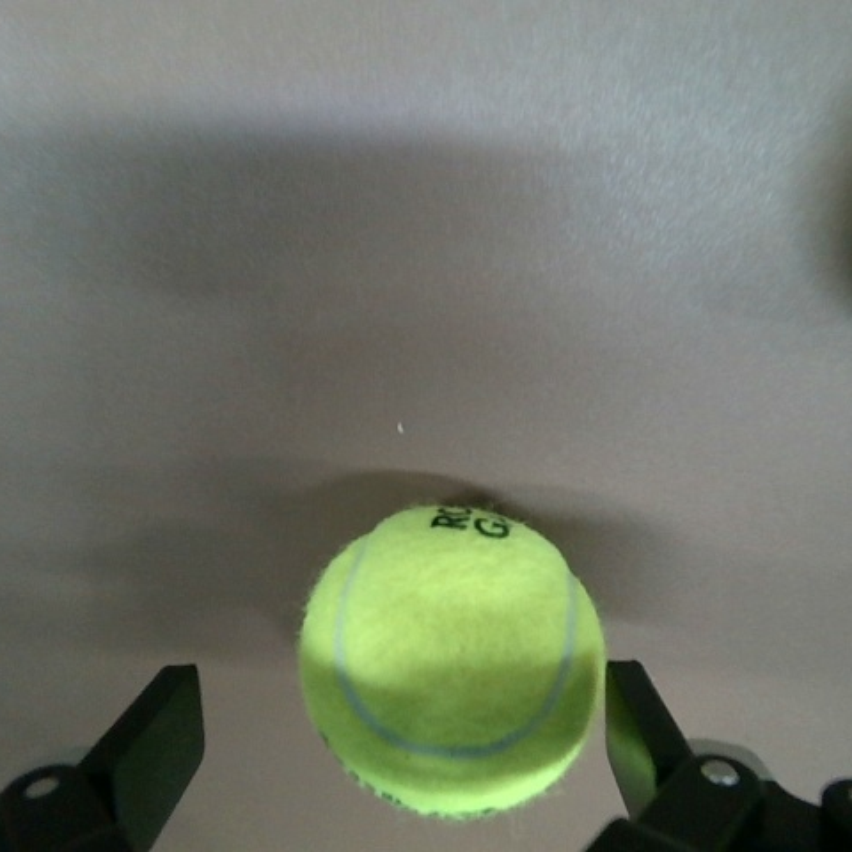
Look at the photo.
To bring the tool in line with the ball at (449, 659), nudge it right.
